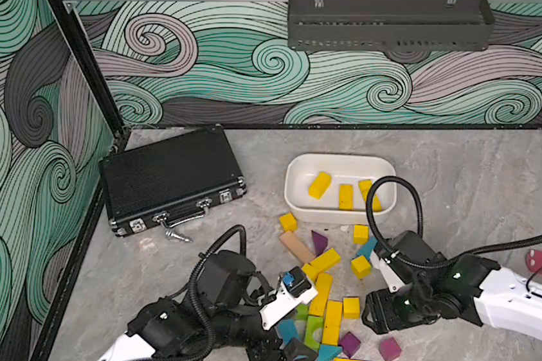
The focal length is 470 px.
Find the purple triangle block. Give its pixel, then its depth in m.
(319, 242), 0.995 m
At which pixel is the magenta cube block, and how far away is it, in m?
(389, 349), 0.863 m
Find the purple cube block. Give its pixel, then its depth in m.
(349, 343), 0.856 m
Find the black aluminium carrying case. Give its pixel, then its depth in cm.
(144, 184), 104.0 cm
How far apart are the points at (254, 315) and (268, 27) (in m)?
0.657
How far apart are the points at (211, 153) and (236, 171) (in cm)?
9.7
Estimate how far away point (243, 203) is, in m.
1.086
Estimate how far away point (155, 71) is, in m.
1.152
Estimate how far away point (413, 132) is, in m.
1.235
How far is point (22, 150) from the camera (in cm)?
89.2
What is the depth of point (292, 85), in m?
1.186
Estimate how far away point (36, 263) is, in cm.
93.3
